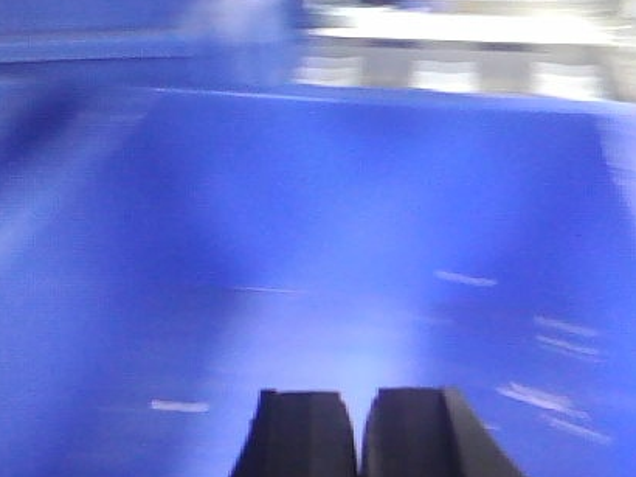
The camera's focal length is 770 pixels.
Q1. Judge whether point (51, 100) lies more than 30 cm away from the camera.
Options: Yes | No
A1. Yes

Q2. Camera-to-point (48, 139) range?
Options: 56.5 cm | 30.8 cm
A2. 56.5 cm

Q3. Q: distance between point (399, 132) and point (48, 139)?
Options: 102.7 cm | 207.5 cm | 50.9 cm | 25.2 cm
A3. 25.2 cm

